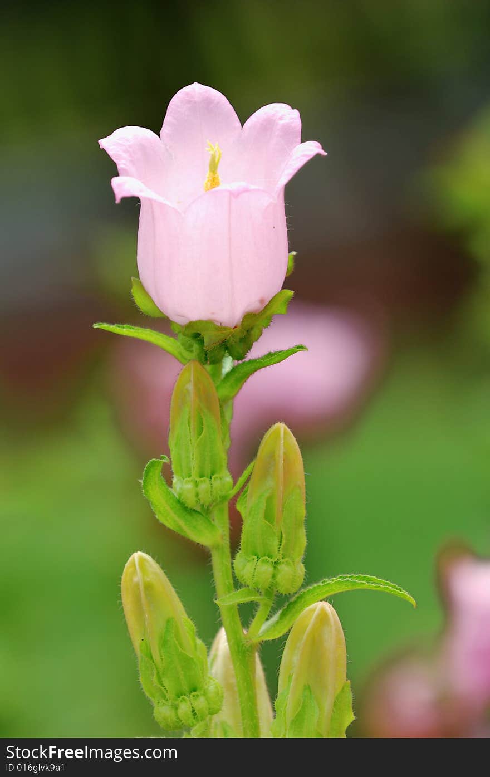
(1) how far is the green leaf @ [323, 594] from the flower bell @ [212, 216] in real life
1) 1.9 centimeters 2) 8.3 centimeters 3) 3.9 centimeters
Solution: 2) 8.3 centimeters
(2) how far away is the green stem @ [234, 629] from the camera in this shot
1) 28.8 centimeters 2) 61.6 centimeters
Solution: 1) 28.8 centimeters
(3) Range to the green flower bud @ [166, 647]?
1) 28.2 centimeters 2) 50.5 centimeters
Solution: 1) 28.2 centimeters
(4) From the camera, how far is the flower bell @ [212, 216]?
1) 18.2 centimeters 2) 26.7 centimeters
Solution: 2) 26.7 centimeters
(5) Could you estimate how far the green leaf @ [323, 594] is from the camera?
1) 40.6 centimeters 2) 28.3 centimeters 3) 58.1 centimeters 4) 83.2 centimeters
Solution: 2) 28.3 centimeters
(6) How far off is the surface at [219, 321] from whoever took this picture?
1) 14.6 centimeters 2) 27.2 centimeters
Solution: 2) 27.2 centimeters
